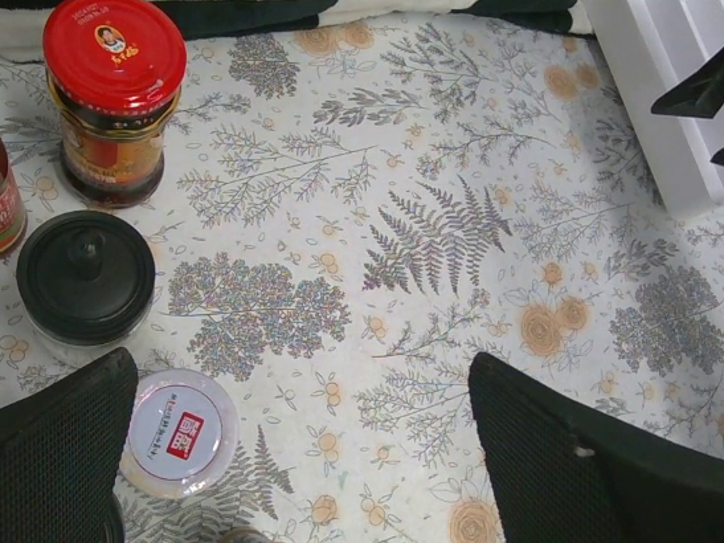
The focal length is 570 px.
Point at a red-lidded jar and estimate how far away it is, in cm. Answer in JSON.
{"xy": [113, 37], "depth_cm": 26.9}
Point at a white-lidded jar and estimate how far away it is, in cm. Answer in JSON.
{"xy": [183, 437], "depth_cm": 27.0}
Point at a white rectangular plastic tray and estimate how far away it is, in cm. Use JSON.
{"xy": [666, 13], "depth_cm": 65.8}
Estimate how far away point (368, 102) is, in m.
0.48
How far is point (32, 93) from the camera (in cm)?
38.8
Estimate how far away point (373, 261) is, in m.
0.44
